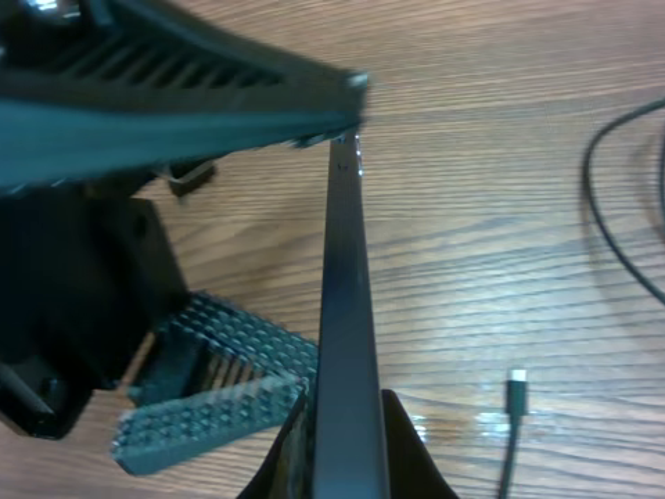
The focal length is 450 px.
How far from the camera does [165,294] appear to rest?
167mm

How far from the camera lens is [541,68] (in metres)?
0.341

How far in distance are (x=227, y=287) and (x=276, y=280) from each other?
0.127 ft

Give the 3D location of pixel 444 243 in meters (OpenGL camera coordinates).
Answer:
(0.079, 0.004, -0.314)

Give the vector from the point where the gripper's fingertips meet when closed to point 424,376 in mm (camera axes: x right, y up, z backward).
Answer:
(54, -48, -194)

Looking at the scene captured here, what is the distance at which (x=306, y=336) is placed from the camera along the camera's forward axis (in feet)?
1.041

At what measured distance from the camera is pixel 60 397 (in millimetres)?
138

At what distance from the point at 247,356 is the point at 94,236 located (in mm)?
63

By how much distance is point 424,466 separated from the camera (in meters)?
0.062

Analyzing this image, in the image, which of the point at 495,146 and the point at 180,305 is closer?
the point at 180,305

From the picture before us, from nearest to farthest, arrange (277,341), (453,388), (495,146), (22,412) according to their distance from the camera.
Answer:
(22,412) < (277,341) < (453,388) < (495,146)

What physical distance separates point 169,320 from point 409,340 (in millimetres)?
174

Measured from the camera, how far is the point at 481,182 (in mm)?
322

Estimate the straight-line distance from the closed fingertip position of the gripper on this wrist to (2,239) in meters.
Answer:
0.087

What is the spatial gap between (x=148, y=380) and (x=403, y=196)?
22.8 cm

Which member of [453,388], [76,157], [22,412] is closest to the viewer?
[76,157]

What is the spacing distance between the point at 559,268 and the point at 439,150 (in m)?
0.123

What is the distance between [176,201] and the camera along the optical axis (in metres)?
0.384

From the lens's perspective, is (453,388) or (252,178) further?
(252,178)

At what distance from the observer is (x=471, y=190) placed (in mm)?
322

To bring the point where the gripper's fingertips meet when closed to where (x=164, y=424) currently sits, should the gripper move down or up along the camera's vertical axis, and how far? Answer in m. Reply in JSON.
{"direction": "down", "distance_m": 0.022}

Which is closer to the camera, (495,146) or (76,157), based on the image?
(76,157)

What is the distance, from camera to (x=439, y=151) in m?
0.339

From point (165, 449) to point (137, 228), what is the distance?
0.071m

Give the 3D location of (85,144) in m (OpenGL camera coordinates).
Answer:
(-0.037, 0.016, -0.070)

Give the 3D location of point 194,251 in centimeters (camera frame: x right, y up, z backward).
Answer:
(-10.8, -0.2, -36.3)

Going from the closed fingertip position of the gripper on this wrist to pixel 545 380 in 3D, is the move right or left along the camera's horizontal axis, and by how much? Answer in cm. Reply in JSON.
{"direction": "right", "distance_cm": 12.6}
